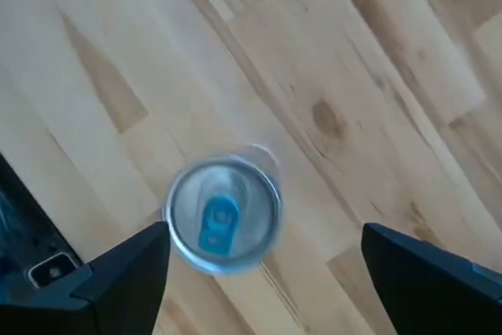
remaining gripper advance to the silver-and-blue can @ [222, 211]: 3.2 cm
lateral gap from the gripper to the silver-and-blue can @ [222, 211]: left by 1.9 cm
